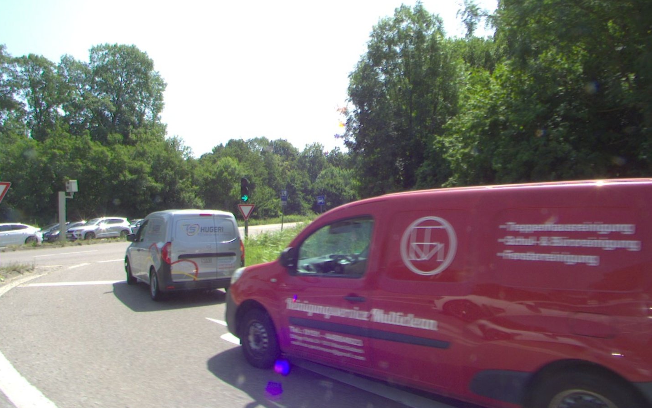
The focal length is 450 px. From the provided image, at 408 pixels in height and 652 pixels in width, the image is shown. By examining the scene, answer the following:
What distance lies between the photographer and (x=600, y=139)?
11.4 m

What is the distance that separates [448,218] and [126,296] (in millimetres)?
7943

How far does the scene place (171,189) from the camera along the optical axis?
172ft

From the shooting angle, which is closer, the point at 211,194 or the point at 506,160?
the point at 506,160

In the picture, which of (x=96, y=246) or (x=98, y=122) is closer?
(x=96, y=246)

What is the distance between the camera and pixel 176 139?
57.4m

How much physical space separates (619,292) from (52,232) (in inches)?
1336

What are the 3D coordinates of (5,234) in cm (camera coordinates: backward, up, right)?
(-2402, -160, -1782)

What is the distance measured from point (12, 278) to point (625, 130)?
16.5 m

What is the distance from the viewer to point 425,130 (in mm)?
17610

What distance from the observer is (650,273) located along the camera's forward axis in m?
2.58

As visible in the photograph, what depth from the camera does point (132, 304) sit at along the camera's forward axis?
26.9 feet

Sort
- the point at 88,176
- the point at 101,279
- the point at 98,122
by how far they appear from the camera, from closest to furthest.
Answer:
1. the point at 101,279
2. the point at 88,176
3. the point at 98,122

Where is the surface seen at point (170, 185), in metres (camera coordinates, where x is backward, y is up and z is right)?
(-53.11, 2.16, -18.75)

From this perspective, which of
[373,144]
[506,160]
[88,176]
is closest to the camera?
[506,160]

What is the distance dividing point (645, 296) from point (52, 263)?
691 inches

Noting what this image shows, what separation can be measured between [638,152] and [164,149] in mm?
54120

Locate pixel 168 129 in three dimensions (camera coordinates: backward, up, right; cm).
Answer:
(-7143, 1157, -2549)

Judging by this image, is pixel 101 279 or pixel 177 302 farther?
pixel 101 279

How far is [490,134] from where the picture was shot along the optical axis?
12.3 metres

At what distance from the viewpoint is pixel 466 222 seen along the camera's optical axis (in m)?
3.34

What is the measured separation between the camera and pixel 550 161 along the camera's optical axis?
10143 millimetres

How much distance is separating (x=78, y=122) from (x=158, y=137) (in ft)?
37.6
